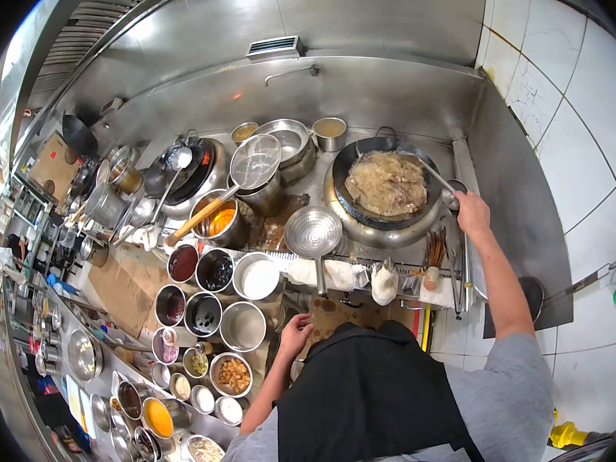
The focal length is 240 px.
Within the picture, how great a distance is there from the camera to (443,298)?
2.378 ft

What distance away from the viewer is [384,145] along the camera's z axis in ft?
3.04

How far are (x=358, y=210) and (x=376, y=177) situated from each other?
0.16m

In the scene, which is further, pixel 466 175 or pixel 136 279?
pixel 136 279

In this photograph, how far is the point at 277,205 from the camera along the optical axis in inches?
41.05

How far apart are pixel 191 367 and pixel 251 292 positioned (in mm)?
404

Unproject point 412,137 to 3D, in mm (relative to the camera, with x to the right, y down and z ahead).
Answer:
(560, -509, 1113)

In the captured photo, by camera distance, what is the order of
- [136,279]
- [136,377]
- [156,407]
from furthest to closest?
[136,279], [136,377], [156,407]

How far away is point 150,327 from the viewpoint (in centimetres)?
151.7

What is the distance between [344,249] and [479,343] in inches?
27.07

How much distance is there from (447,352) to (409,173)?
2.942 feet

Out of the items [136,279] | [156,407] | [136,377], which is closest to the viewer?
[156,407]

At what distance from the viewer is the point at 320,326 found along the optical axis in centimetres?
141.7

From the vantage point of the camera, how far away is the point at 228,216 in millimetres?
1002

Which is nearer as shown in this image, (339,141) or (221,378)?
(221,378)

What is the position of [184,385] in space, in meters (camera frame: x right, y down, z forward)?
(-0.483, 0.588, 0.669)

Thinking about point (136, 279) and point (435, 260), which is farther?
point (136, 279)

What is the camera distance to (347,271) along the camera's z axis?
832mm

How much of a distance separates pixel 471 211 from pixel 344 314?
3.753 ft

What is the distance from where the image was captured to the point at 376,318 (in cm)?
134.7

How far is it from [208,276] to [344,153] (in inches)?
28.77

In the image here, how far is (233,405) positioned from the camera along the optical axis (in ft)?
2.06

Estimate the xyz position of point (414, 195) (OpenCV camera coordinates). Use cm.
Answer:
(40.6, -13.9, 83.2)
